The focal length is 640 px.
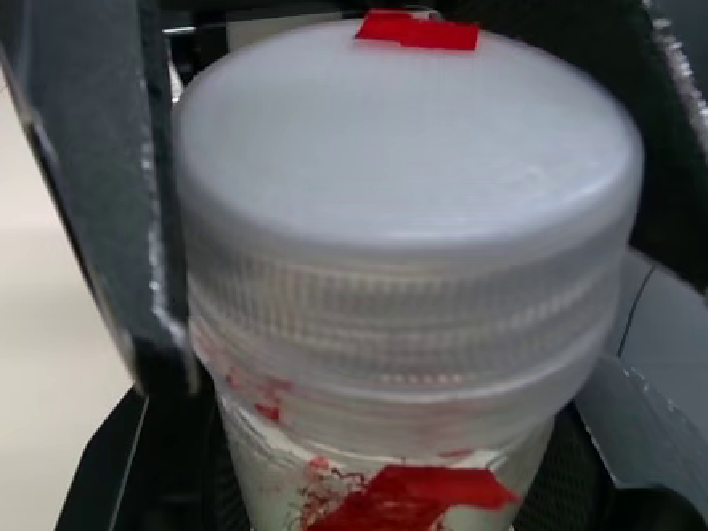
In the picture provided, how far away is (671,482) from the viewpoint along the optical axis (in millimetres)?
59

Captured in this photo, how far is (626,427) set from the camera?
64 millimetres

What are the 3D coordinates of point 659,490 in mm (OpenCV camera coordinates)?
(27, 20, 59)

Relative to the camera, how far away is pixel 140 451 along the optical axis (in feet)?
0.195

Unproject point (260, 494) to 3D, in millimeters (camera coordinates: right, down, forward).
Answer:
(-9, 22, 61)

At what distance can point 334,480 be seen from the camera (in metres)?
0.057

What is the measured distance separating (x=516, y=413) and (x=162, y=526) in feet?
0.108

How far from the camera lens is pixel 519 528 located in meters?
0.074

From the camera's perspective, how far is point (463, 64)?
0.056m

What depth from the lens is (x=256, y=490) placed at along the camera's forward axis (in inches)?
2.38

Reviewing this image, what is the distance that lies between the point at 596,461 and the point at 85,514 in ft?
0.153

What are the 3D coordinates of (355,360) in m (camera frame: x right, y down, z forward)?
(0.000, 0.007, 0.047)

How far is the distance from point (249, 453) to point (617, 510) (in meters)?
0.034

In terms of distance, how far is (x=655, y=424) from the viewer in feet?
0.213

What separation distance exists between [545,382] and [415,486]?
0.58 inches

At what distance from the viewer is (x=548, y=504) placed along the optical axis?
0.225 ft
